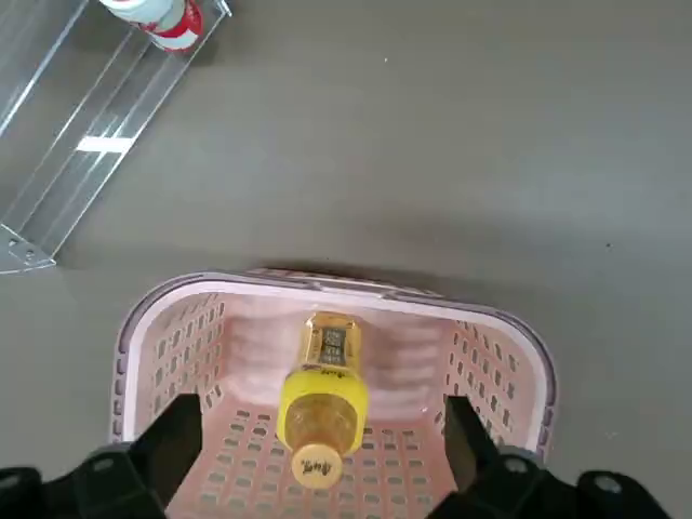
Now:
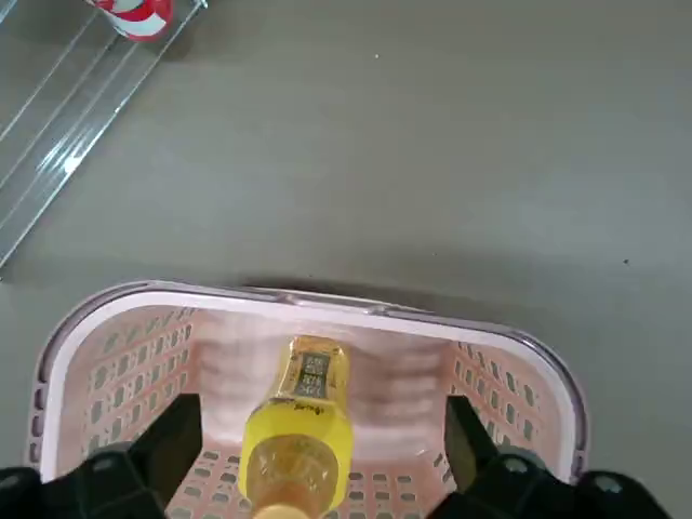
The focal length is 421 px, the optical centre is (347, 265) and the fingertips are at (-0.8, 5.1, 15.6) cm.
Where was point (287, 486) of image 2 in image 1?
[318, 431]
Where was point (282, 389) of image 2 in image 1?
[309, 358]
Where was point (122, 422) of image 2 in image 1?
[175, 385]
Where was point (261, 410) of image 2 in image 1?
[293, 374]
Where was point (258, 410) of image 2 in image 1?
[291, 374]
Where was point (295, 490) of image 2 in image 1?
[325, 434]
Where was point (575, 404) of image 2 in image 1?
[548, 371]
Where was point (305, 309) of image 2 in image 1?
[327, 294]
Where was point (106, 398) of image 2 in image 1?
[165, 365]
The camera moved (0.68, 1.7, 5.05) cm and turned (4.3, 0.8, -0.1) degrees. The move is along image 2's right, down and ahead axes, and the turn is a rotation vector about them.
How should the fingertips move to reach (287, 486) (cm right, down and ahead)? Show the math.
In image 1: (318, 431)
Lens distortion: small
Without the rotation = (318, 431) rotated by (-4.3, -0.8, 0.1) degrees = (311, 469)
Parallax in x = 311 - 287 = 24 px
Pixels from centre = 311 - 347 = -36 px
Depth = (focal length · move right - pixels from centre · move ahead) / parallax = (421 · 0.68 - (-36) · 5.05) / 24 = (286.28 - (-181.8)) / 24 = 468.08 / 24 = 19.5 cm
Right of the camera = (x - centre x) · depth / focal length = (287 - 347) · 19.5 / 421 = -2.8 cm
Down from the camera = (y - centre y) · depth / focal length = (486 - 265) · 19.5 / 421 = 10.2 cm
Offset = (right, down, depth) - fingertips = (-2.8, 10.2, 19.5) - (-0.8, 5.1, 15.6) = (-2.0, 5.1, 3.9) cm
Would the fingertips close on that exact spot? no
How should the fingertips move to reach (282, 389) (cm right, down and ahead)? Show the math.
In image 1: (309, 358)
Lens distortion: small
Without the rotation = (309, 358) rotated by (-4.3, -0.8, 0.1) degrees = (302, 392)
Parallax in x = 302 - 282 = 20 px
Pixels from centre = 302 - 347 = -45 px
Depth = (focal length · move right - pixels from centre · move ahead) / parallax = (421 · 0.68 - (-45) · 5.05) / 20 = (286.28 - (-227.25)) / 20 = 513.53 / 20 = 25.7 cm
Right of the camera = (x - centre x) · depth / focal length = (282 - 347) · 25.7 / 421 = -4.0 cm
Down from the camera = (y - centre y) · depth / focal length = (389 - 265) · 25.7 / 421 = 7.6 cm
Offset = (right, down, depth) - fingertips = (-4.0, 7.6, 25.7) - (-0.8, 5.1, 15.6) = (-3.2, 2.5, 10.1) cm
Would the fingertips close on that exact spot? no
